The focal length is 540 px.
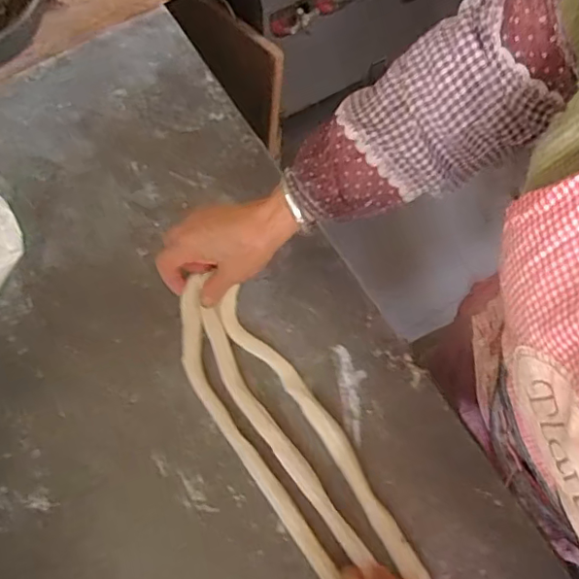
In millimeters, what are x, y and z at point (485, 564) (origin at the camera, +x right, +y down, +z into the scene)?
(178, 250, 470)

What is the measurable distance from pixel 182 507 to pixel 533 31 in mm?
474

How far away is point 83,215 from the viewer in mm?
647

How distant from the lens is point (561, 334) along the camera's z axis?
262mm

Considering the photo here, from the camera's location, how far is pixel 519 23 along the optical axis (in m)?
0.352

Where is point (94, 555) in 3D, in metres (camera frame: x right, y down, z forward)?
(-0.184, 0.252, 0.489)

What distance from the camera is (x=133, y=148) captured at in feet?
2.231

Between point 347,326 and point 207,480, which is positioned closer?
point 207,480

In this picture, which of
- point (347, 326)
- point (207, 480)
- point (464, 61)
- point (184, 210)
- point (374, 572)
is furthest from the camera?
point (184, 210)

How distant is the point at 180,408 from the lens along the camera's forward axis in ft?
1.797

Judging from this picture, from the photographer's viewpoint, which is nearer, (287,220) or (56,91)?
(287,220)

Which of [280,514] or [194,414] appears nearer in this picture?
[280,514]

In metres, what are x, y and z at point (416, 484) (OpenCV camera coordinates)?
(0.121, 0.187, 0.504)

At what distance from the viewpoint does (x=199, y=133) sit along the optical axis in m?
0.685

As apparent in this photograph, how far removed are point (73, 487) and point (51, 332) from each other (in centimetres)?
16.8

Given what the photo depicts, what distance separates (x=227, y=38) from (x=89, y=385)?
775 mm

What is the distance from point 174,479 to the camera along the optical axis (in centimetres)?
51.9

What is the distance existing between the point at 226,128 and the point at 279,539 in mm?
480

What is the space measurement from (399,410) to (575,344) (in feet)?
0.967

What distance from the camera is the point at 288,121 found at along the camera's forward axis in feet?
4.455

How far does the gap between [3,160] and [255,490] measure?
1.646 ft

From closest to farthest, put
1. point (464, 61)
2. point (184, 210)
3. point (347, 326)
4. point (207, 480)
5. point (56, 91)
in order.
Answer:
point (464, 61) → point (207, 480) → point (347, 326) → point (184, 210) → point (56, 91)

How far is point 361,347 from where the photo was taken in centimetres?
56.1
